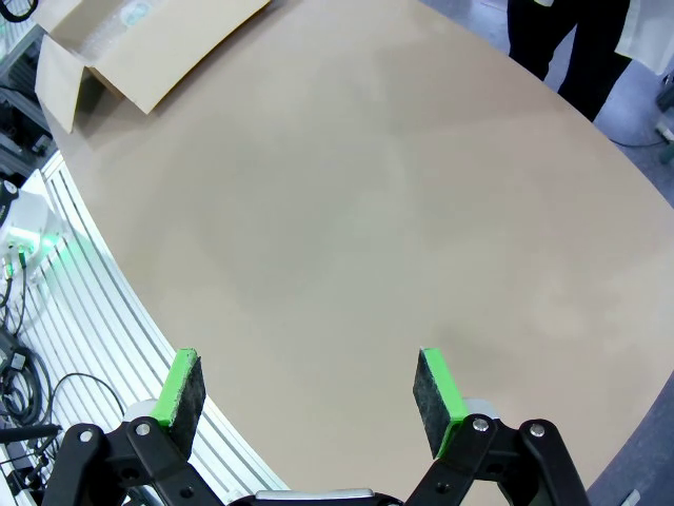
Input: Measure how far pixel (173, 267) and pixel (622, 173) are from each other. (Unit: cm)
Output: around 59.4 centimetres
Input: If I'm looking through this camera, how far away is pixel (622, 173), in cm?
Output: around 39.5 centimetres
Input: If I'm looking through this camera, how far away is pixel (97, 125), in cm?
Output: around 52.1 centimetres
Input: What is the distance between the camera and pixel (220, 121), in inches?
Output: around 18.7 inches
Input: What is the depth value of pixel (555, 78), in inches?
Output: around 53.2 inches
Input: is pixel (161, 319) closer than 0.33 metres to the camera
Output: no
